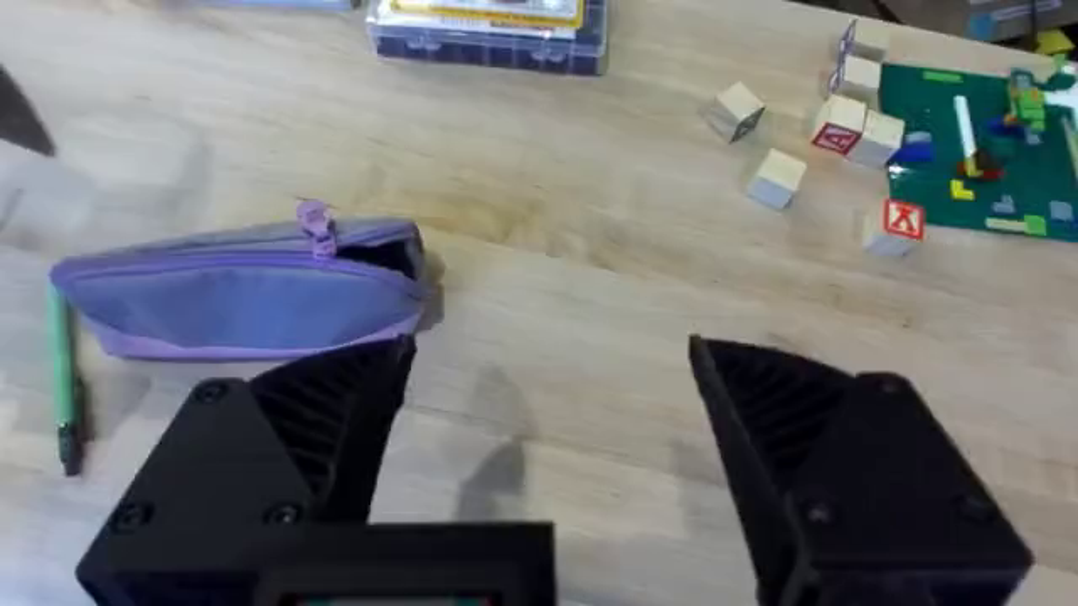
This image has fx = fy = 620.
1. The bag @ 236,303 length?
8.8 inches
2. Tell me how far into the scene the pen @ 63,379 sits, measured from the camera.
16.0 inches
